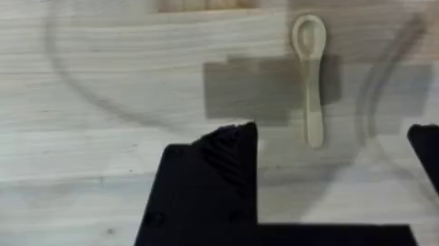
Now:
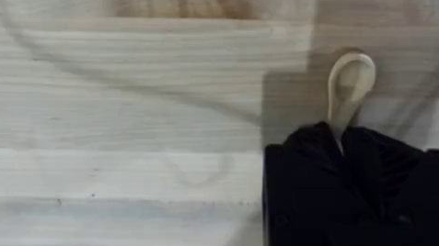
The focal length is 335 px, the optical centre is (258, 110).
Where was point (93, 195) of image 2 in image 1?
[131, 171]
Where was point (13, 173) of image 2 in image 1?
[65, 155]
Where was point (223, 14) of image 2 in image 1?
[236, 5]
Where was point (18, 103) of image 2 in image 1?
[77, 88]
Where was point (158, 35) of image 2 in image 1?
[189, 25]
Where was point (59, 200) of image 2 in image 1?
[101, 178]
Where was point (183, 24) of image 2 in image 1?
[207, 15]
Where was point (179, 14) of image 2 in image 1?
[204, 7]
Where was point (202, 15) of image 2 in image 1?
[220, 7]
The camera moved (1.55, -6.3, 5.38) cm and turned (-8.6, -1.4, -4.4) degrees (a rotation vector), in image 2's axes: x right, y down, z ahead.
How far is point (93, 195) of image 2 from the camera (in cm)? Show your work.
Match in image 1: (131, 171)
Lens distortion: small
Corrected for the turn = (131, 171) rotated by (8.6, 1.4, 4.4) degrees = (140, 110)
Parallax in y = 110 - 195 = -85 px
Pixels from centre = 110 - 110 = 0 px
Depth = (focal length * move down - pixels from centre * move ahead) / parallax = (335 * (-6.3) - 0 * 5.38) / (-85) = (-2110.5 - 0) / (-85) = -2110.5 / (-85) = 24.8 cm
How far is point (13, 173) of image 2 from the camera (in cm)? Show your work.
Match in image 1: (65, 155)
Lens distortion: small
Corrected for the turn = (65, 155) rotated by (8.6, 1.4, 4.4) degrees = (76, 90)
Parallax in y = 90 - 173 = -83 px
Pixels from centre = 90 - 110 = -20 px
Depth = (focal length * move down - pixels from centre * move ahead) / parallax = (335 * (-6.3) - (-20) * 5.38) / (-83) = (-2110.5 - (-107.6)) / (-83) = -2002.9 / (-83) = 24.1 cm
